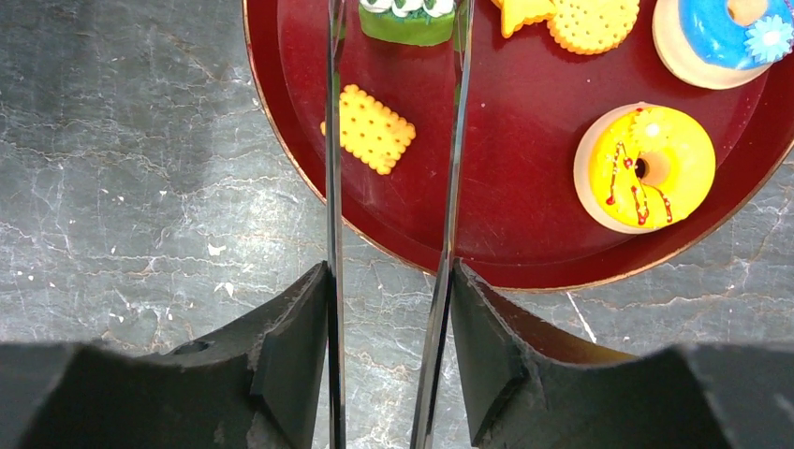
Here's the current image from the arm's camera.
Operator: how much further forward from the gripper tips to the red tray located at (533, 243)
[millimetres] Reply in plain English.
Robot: Roughly 60mm.
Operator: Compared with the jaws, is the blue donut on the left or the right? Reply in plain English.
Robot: The blue donut? right.
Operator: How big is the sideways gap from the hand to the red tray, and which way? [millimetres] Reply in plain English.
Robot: About 82mm to the right.
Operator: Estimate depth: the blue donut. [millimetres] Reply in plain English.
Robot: 196mm.
